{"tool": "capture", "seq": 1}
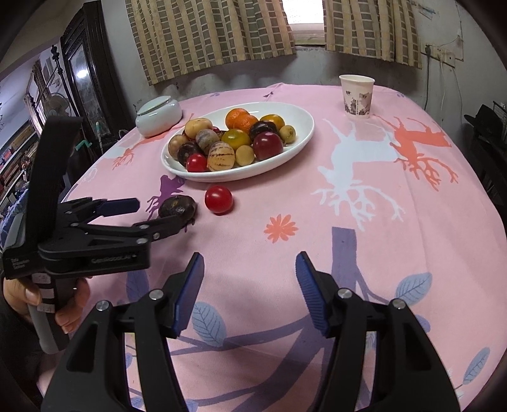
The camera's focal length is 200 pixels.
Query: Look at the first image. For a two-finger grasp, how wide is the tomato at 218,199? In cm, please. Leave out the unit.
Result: 3.3
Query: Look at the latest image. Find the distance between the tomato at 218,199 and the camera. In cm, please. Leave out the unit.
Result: 20.9
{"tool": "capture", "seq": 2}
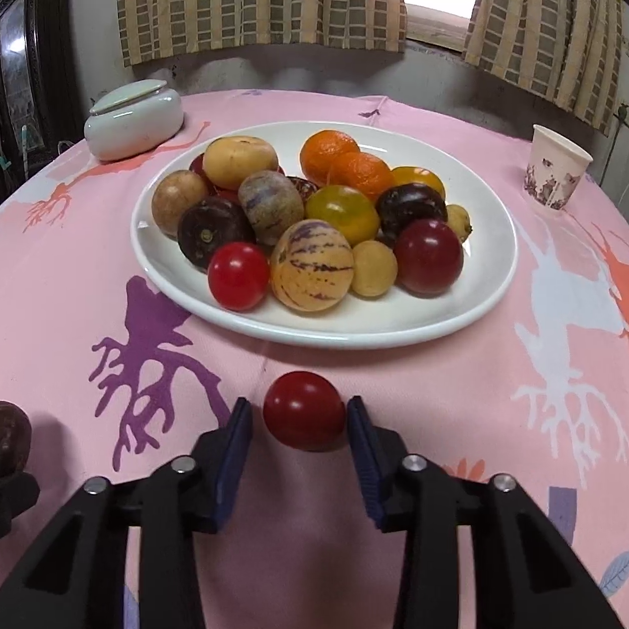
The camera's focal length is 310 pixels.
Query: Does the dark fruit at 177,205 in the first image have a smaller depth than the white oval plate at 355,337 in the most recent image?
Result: no
